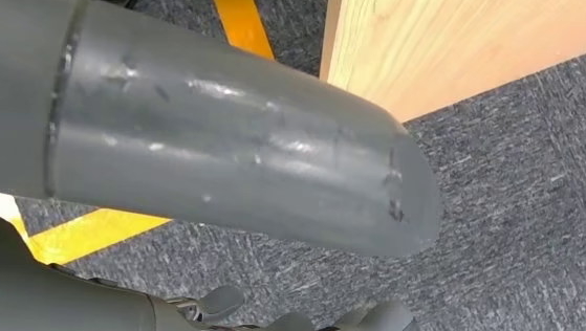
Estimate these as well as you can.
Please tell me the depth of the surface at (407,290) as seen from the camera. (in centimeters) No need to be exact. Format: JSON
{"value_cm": 73}
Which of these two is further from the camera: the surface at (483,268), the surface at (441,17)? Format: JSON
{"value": "surface at (483,268)"}
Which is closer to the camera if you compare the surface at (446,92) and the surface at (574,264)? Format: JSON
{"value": "surface at (446,92)"}
